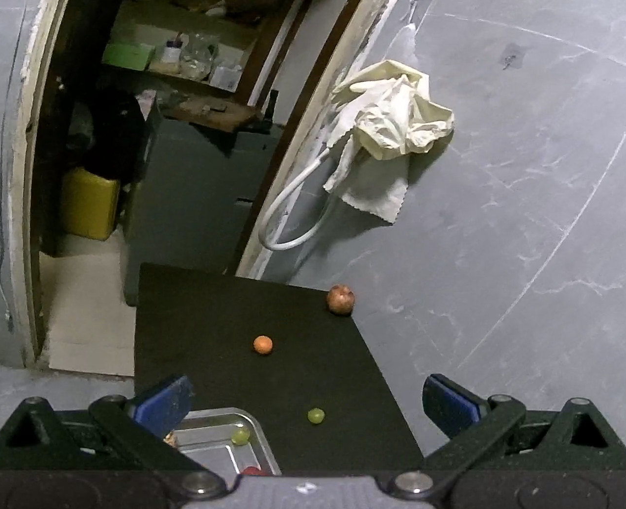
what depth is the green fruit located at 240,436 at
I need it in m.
0.446 m

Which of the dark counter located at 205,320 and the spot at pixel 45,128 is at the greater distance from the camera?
the spot at pixel 45,128

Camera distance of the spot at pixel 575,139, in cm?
43.3 cm

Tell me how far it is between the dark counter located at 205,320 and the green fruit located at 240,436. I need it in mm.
242 mm

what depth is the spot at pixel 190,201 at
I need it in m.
1.312 m

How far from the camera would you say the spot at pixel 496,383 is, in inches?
19.5 in

